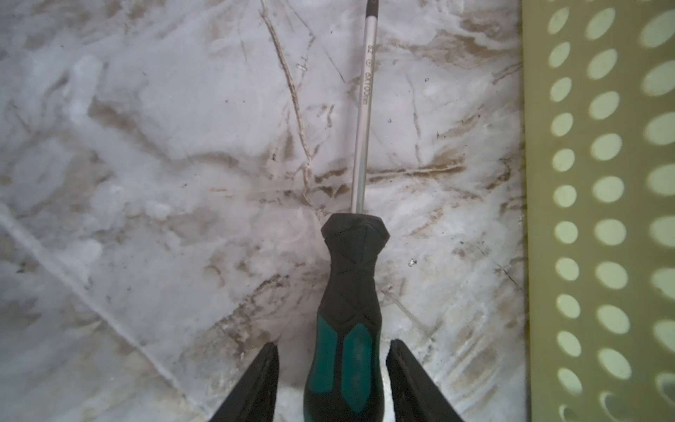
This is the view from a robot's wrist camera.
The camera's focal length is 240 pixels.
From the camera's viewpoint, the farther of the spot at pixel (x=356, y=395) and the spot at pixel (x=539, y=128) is the spot at pixel (x=539, y=128).
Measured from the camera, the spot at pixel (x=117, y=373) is 10.5 centimeters away.
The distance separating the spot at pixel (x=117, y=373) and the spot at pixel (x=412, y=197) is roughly 15.5 centimeters.
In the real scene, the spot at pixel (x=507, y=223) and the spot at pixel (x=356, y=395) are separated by 10.5 centimeters, point to point.
